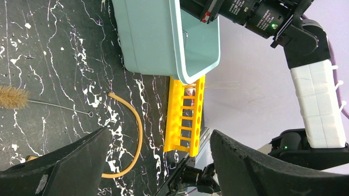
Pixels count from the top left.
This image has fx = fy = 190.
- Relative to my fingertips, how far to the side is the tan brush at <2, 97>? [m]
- 0.180 meters to the left.
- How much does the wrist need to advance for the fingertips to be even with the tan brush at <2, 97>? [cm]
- About 6.3 centimeters.
